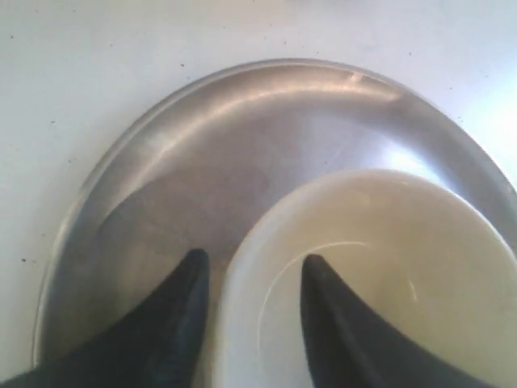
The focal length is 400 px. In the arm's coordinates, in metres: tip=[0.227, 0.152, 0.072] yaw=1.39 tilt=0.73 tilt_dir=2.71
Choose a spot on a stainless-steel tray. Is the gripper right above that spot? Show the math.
Stainless-steel tray: at (199, 167)
Going straight down, the gripper lands at: (221, 294)
Offset right in the picture ~ -0.014 m
Offset up in the picture ~ 0.058 m
Picture right, in the arm's axes = (cos(yaw), sin(yaw)) = (cos(1.39), sin(1.39)) = (0.180, 0.984)
Picture up, in the arm's axes = (-sin(yaw), cos(yaw)) = (-0.984, 0.180)
Move = offset right * picture right + offset up * picture up = -0.014 * (0.180, 0.984) + 0.058 * (-0.984, 0.180) = (-0.060, -0.003) m
Goal = tip + move = (0.227, 0.152) + (-0.060, -0.003) = (0.167, 0.149) m
Distance to move = sqrt((-0.060)**2 + (-0.003)**2) = 0.060 m
Lined up (within 0.02 m)? 0.060 >= 0.02, so no
